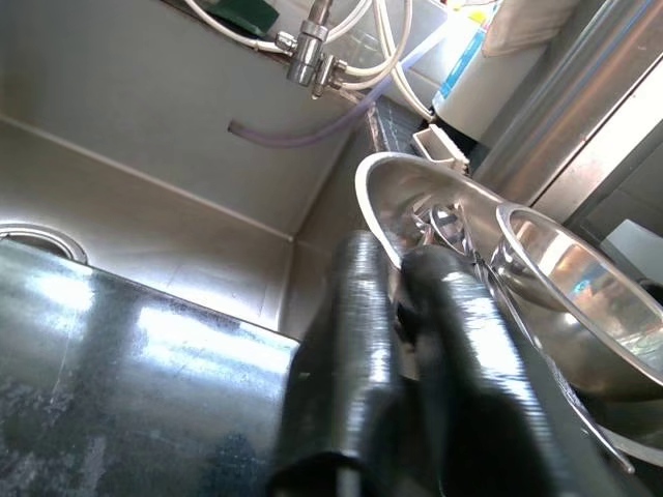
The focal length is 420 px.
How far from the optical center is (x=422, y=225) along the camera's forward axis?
23.6cm

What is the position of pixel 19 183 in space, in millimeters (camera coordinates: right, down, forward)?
(-344, -66, 459)

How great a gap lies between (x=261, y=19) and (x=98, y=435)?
495mm

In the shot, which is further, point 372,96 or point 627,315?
point 372,96

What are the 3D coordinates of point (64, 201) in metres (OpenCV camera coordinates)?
(-0.302, -0.048, 0.471)

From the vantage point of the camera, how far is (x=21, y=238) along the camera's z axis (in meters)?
0.42

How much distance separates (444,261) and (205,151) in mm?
505

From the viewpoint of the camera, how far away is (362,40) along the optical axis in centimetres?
49.2

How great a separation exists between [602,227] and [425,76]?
0.38 m

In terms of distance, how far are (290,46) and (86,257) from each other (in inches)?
11.61

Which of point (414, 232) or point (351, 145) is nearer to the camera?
point (414, 232)

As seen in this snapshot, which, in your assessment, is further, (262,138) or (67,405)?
(262,138)

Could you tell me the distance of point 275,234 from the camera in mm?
602

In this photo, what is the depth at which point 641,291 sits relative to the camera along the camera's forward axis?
0.23 metres

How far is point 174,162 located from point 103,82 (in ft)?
0.39

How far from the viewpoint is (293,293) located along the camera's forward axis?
0.48m

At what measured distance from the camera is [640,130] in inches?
12.91

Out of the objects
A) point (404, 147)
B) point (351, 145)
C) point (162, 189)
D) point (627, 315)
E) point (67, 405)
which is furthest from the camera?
point (162, 189)

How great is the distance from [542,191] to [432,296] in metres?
0.33

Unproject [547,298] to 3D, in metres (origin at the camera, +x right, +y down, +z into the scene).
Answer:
(0.088, 0.022, 0.171)

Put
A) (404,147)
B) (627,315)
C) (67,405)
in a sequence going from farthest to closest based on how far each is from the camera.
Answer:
(404,147) > (627,315) > (67,405)

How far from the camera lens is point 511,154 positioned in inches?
14.23

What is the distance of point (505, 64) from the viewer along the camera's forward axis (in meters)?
0.40
